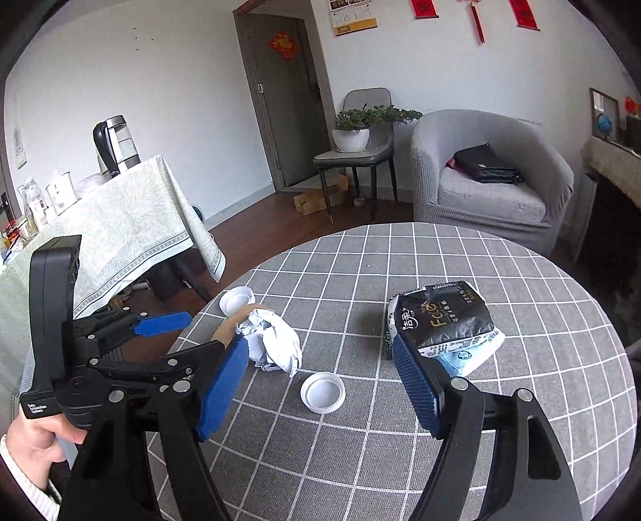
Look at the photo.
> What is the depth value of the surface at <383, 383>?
16.1 cm
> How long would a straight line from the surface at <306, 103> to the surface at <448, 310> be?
280.0 cm
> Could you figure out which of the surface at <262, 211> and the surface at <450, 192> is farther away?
The surface at <262, 211>
